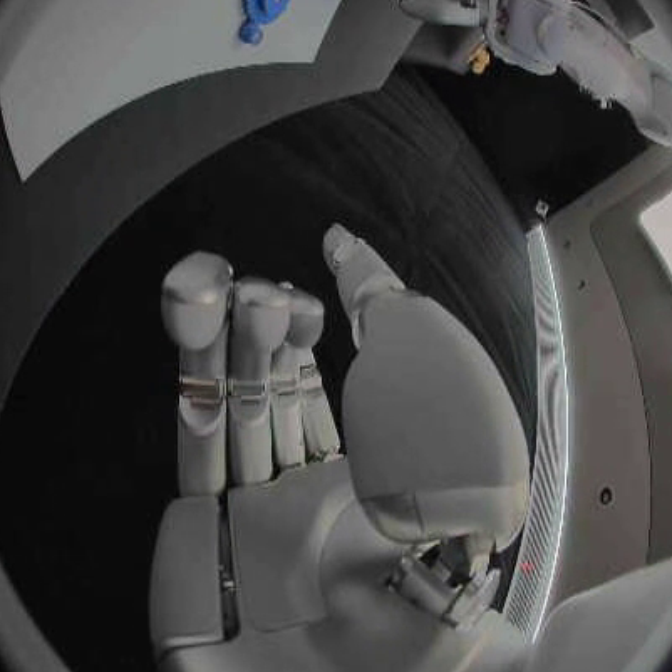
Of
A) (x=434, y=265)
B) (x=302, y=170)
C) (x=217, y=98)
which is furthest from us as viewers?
(x=434, y=265)

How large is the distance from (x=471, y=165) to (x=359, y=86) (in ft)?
6.17

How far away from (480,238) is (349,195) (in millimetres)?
1069

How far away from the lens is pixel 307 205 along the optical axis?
0.68 meters

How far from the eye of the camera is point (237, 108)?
8.79 inches

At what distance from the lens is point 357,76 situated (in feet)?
1.28

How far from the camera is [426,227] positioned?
98.9 cm

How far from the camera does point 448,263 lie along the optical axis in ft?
3.32

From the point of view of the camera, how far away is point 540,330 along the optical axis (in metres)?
1.57

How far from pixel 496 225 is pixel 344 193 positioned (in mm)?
1623

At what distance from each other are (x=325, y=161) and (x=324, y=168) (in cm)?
3.4

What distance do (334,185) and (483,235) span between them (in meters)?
1.22

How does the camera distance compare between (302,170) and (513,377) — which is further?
(513,377)

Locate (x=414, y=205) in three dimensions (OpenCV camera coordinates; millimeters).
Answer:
(378, -503, 980)

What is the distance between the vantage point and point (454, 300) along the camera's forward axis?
3.189 ft

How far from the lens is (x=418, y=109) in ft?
4.49

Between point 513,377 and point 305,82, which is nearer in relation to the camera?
point 305,82

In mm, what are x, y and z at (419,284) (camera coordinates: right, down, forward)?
(335, -165, 859)

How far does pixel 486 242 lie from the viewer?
135.4cm

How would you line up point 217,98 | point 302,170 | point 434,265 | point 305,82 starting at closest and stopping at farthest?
point 217,98
point 305,82
point 302,170
point 434,265

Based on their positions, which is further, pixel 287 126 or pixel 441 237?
pixel 441 237

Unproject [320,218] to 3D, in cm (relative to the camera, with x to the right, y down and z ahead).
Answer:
(-4.9, -30.3, 69.3)

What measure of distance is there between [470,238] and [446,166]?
0.49 meters
